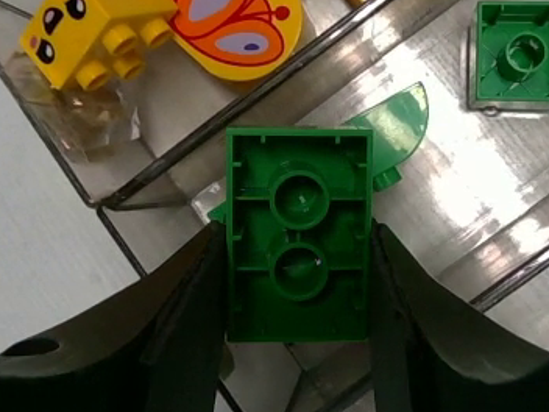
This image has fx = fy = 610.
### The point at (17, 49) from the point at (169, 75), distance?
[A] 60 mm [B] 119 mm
A

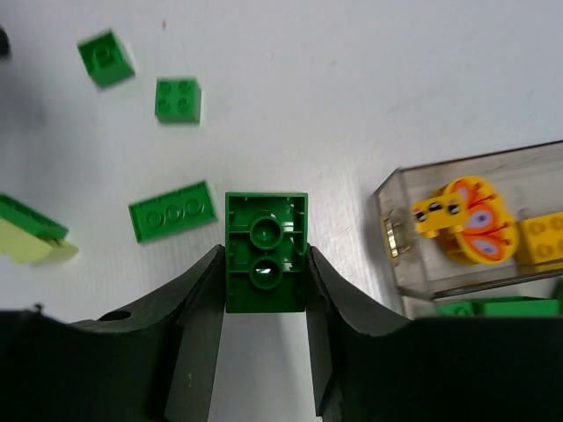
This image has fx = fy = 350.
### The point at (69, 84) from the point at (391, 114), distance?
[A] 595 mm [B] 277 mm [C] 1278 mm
B

